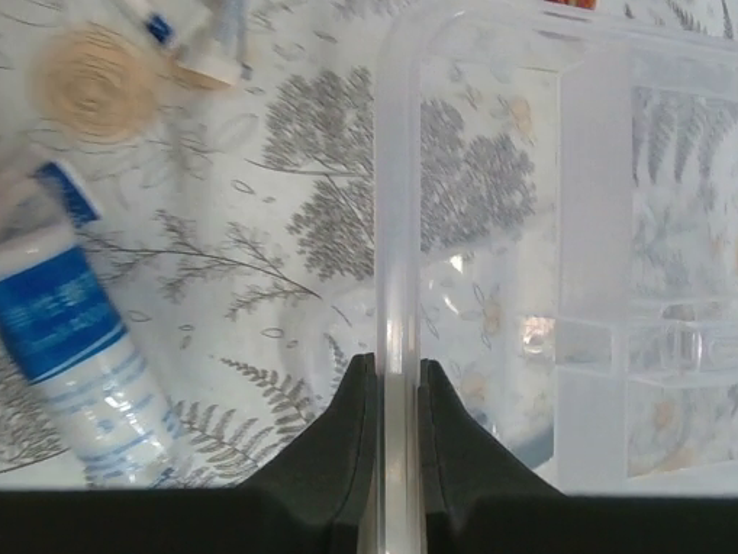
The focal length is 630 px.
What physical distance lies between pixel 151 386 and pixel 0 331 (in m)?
0.048

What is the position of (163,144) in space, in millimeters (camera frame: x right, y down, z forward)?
(-75, -49, 236)

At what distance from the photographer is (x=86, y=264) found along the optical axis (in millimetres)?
205

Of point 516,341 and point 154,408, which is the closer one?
point 154,408

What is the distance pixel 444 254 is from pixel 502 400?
80 millimetres

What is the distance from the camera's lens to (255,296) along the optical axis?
254 millimetres

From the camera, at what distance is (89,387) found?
203 millimetres

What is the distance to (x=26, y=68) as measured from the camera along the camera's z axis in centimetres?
21.8

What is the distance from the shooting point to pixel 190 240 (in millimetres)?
243

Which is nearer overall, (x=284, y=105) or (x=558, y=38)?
(x=558, y=38)

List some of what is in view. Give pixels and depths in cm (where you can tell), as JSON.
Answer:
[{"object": "blue-labelled packet", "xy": [64, 351], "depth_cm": 19.9}, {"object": "clear box", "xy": [666, 54]}]

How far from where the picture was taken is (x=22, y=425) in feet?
0.745

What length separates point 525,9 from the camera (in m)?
0.170

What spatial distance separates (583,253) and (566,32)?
0.211ft

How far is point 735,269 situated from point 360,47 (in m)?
0.169

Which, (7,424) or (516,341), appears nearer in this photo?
(7,424)

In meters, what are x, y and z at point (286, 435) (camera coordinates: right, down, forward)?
(-0.034, 0.067, 0.264)

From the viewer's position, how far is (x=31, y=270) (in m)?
0.192
